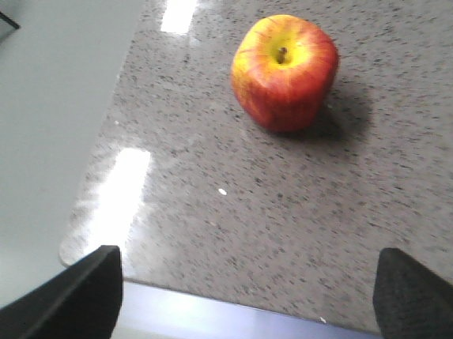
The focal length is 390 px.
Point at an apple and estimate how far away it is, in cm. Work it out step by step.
Pixel: (285, 65)
Edge pixels: (257, 122), (307, 21)
Size in pixels = sqrt((307 - 257)**2 + (122 - 21)**2) = 113 px
True size ~ 6.9 cm
Depth = focal length * true size / size in pixels = 390 * 6.9 / 113 = 23.8 cm
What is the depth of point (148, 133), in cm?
28.6
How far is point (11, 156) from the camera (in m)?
1.263
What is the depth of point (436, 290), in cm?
8.6
